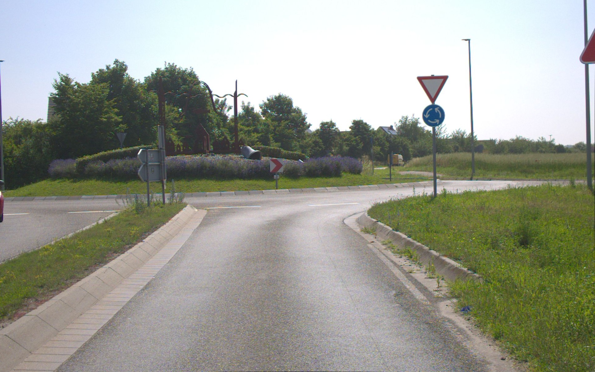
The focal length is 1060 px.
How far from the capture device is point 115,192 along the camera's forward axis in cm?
4196

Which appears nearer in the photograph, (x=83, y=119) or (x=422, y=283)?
(x=422, y=283)

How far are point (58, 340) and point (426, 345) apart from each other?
262cm

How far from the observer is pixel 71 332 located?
7.97 m

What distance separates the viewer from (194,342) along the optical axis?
755cm

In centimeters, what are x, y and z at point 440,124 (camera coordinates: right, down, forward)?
(385, -152, 2824)

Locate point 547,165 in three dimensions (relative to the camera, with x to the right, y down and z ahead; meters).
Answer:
(16.34, -1.07, 68.85)

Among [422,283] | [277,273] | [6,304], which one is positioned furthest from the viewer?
[277,273]

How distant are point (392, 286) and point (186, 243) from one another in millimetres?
7131

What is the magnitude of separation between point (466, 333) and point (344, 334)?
91cm

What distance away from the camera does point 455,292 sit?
10.6m

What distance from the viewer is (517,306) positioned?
880cm

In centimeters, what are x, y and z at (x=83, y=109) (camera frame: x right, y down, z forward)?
(-1482, -502, 7435)

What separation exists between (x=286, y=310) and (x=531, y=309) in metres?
2.27

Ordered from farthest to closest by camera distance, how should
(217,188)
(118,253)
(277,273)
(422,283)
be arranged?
(217,188) > (118,253) > (277,273) > (422,283)

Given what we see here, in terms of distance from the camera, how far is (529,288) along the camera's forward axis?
937 cm

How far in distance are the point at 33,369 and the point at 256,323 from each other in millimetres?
2275

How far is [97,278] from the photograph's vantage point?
1105cm

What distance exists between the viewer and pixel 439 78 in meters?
28.2

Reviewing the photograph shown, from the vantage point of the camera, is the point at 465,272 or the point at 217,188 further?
the point at 217,188

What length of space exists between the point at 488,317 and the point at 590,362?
8.53 feet

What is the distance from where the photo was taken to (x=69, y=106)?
2949 inches

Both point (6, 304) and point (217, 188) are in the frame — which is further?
point (217, 188)
